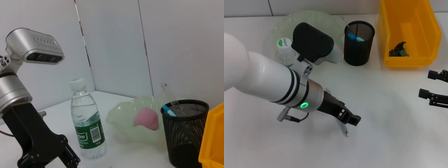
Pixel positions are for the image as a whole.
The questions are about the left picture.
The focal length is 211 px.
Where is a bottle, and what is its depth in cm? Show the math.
Pixel: (86, 122)
Opposite edges: (76, 79), (96, 158)
Size in the image = sqrt((96 - 76)**2 + (158 - 79)**2) = 81 px
True size ~ 17.9 cm
Distance from the camera = focal length * true size / size in the image = 211 * 17.9 / 81 = 46.6 cm
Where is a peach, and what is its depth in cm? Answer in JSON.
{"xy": [147, 117], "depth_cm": 52.7}
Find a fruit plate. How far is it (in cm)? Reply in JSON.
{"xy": [120, 117], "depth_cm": 58.5}
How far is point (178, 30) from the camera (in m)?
0.581
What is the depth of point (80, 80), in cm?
44.1
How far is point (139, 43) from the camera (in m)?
0.720
